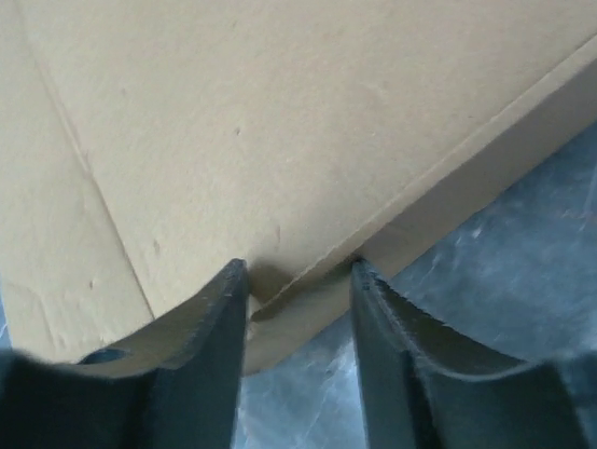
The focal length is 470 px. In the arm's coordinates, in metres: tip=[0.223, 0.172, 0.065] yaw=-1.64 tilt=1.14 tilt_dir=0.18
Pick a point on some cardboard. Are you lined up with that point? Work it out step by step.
Cardboard: at (273, 110)
Going straight down, the gripper lands at: (298, 267)
Gap right in the image ≈ -0.006 m
Gap up in the image ≈ 0.052 m
Image right, in the arm's axes = (cos(yaw), sin(yaw)) = (cos(-1.64), sin(-1.64)) = (-0.069, -0.998)
Image up, in the arm's axes = (-sin(yaw), cos(yaw)) = (0.998, -0.069)
Move = gap right × image right + gap up × image up = -0.006 × (-0.069, -0.998) + 0.052 × (0.998, -0.069) = (0.052, 0.002) m
New position = tip + move = (0.223, 0.172) + (0.052, 0.002) = (0.275, 0.174) m
Length of the move = √(0.052² + 0.002²) = 0.052 m
Lined up (within 0.02 m)? 0.052 ≥ 0.02, so no
